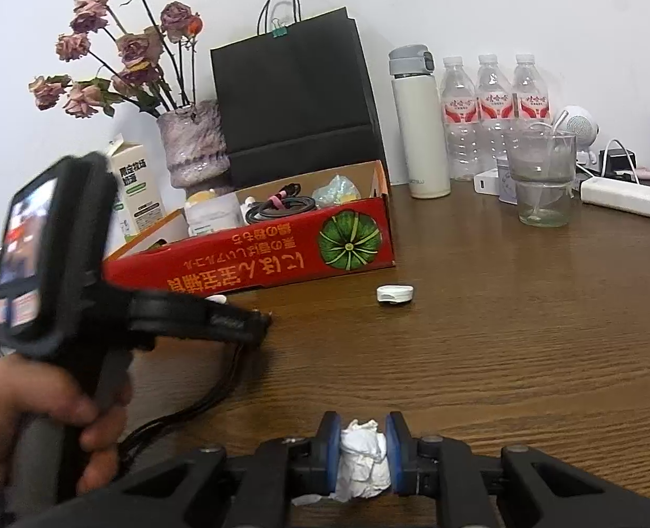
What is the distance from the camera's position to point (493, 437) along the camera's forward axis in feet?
0.54

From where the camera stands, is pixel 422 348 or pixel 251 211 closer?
pixel 422 348

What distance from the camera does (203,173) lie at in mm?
667

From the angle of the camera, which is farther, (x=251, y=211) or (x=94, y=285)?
(x=251, y=211)

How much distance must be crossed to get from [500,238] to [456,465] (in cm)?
35.2

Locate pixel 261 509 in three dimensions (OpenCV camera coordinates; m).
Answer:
(-0.012, 0.043, 0.060)

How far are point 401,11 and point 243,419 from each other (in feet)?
2.23

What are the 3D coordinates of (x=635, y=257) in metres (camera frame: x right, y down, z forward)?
(0.291, -0.020, 0.287)

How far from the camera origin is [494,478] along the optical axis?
7.6 cm

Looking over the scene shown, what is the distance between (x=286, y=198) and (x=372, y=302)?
0.27m

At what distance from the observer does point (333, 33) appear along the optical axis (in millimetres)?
531

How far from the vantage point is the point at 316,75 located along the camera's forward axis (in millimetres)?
567

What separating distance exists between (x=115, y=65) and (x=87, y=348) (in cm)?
84.0

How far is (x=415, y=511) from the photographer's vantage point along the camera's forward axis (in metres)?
0.14

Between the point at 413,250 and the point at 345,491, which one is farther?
the point at 413,250

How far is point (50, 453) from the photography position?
0.13 m

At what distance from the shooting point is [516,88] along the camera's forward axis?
56.4 cm
